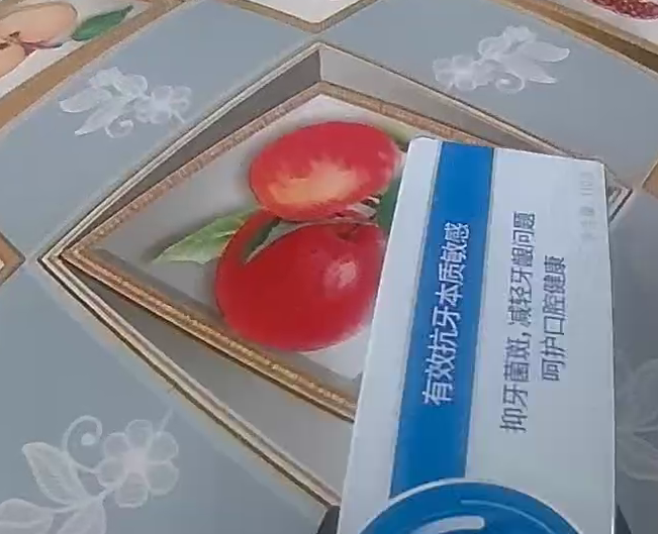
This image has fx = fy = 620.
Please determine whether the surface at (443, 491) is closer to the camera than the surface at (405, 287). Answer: Yes.
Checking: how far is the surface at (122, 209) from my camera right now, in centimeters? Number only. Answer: 19.1
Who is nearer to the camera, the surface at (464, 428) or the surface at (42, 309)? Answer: surface at (464, 428)
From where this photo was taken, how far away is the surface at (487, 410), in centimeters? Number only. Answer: 10.0
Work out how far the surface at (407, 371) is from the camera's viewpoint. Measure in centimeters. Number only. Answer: 10.6
